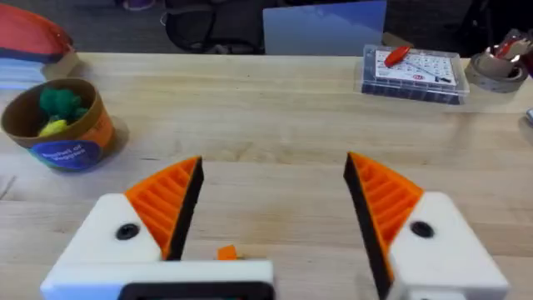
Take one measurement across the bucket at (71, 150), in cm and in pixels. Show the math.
Actual size ≈ 15.4 cm
Edge pixels: (39, 85), (75, 169)
Apparent size = √((75 − 39)² + (169 − 85)²) = 91 px
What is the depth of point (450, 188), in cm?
46.8
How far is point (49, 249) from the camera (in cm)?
41.9
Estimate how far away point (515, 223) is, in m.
0.429
